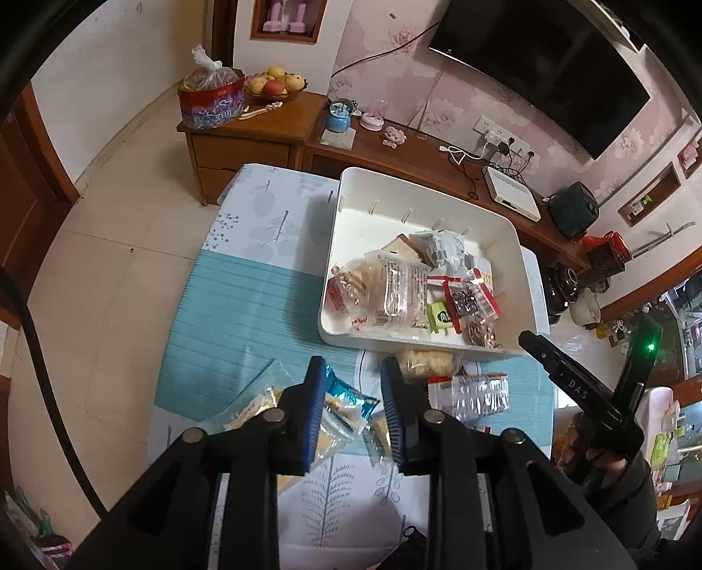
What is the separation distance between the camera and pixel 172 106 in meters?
1.377

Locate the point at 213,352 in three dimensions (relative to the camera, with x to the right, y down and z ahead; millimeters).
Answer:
(-173, 70, 308)

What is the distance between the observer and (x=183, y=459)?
0.189 ft

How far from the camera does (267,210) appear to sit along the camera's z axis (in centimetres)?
40.6

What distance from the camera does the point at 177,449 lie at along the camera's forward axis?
60 mm

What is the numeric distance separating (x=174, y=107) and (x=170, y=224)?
1.273m

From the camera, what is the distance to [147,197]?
1066mm

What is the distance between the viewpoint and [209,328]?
12.54 inches

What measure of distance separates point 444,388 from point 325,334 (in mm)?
152

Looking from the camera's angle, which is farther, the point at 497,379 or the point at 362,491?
the point at 497,379

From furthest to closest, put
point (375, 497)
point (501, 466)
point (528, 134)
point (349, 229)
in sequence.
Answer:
1. point (528, 134)
2. point (349, 229)
3. point (375, 497)
4. point (501, 466)

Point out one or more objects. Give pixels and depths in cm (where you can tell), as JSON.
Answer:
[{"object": "blue foil packet", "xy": [346, 394], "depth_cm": 31.2}, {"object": "teal-patterned tablecloth", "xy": [245, 307], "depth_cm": 34.1}, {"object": "snack bin", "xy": [351, 193], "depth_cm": 40.7}, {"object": "clear crinkled wrapper", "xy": [478, 394]}]

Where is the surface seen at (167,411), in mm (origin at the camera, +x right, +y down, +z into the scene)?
(-230, 144, 263)

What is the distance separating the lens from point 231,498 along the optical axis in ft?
0.157

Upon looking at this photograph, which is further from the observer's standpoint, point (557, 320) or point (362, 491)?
point (557, 320)

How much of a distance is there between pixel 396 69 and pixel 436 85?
19.9 centimetres

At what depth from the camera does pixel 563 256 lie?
1.210 meters

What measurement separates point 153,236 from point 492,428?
1.421m
